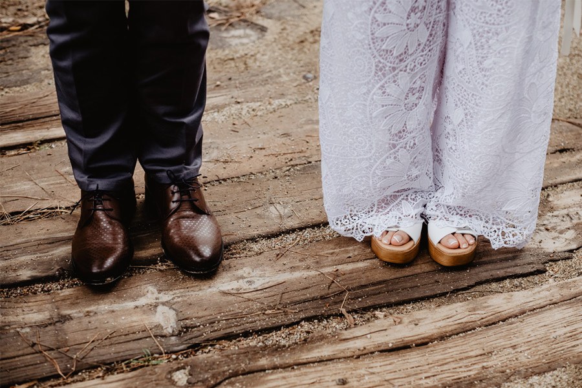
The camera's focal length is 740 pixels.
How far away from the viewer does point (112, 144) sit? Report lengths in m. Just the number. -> 1.28
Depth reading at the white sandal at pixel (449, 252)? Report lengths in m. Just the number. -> 1.32
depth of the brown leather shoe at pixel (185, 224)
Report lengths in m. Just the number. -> 1.33
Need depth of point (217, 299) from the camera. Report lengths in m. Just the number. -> 1.28
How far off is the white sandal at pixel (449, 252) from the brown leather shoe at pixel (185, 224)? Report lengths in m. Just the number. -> 0.48
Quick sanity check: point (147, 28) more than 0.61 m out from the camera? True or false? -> True.
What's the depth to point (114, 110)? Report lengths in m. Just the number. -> 1.26
